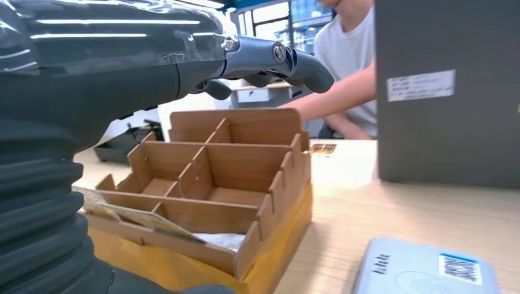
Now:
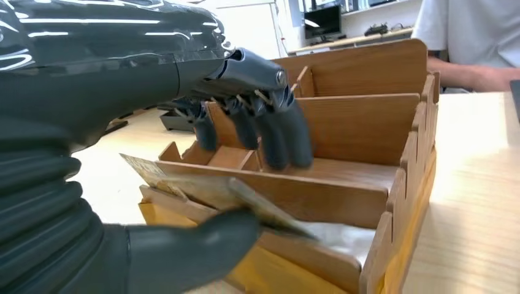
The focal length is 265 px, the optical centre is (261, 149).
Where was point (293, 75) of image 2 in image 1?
[215, 124]
